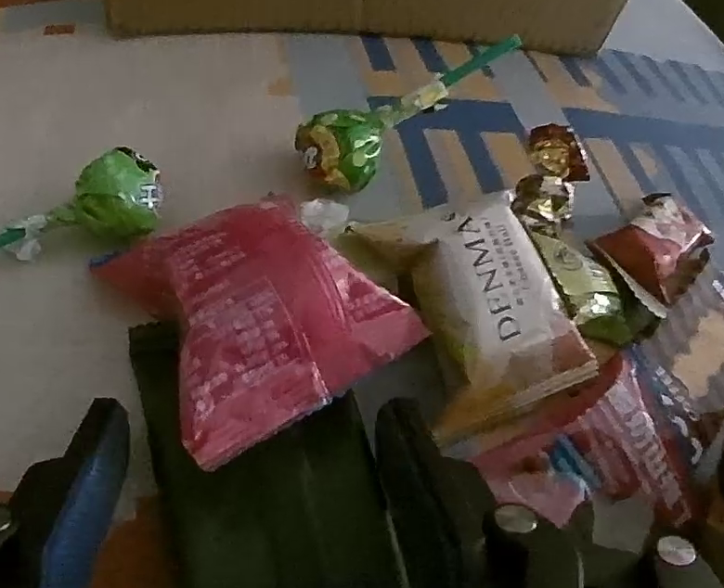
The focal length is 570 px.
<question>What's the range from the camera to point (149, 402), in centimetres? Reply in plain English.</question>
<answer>Along the camera's viewing axis, point (149, 402) is 12.1 centimetres out.</answer>
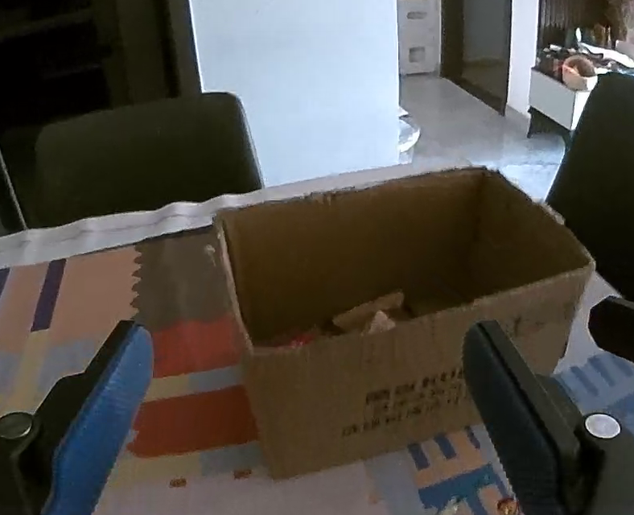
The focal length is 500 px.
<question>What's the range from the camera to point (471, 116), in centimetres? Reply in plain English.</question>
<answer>Along the camera's viewing axis, point (471, 116) is 283.0 centimetres out.</answer>
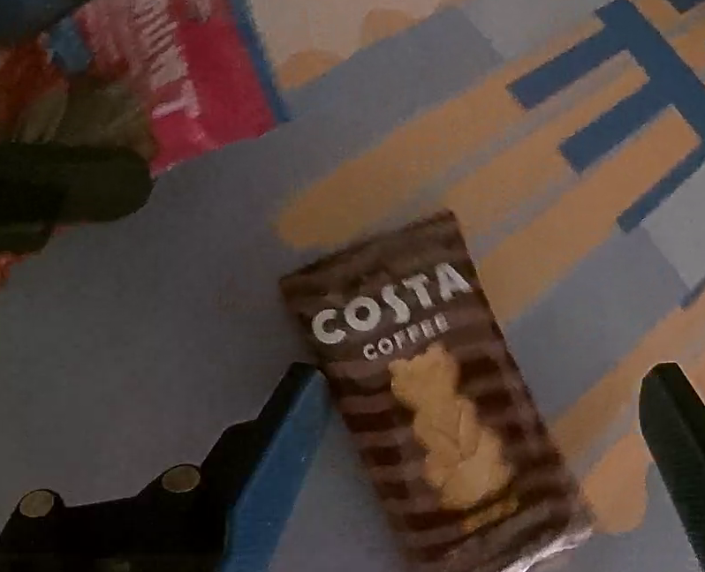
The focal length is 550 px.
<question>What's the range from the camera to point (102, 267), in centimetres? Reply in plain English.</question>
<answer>Along the camera's viewing axis, point (102, 267) is 13.9 centimetres out.</answer>
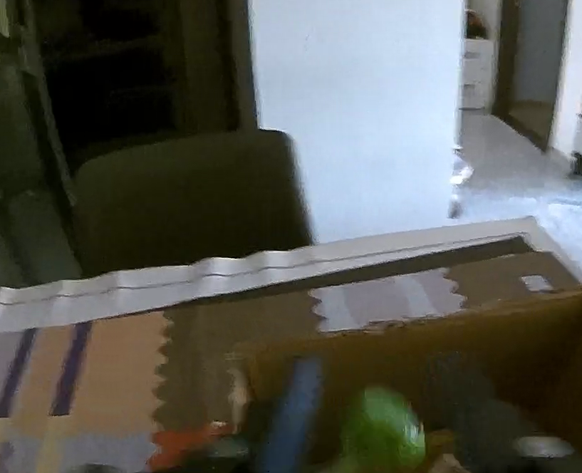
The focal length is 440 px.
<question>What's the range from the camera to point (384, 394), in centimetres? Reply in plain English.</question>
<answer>Along the camera's viewing axis, point (384, 394) is 25.3 centimetres out.</answer>
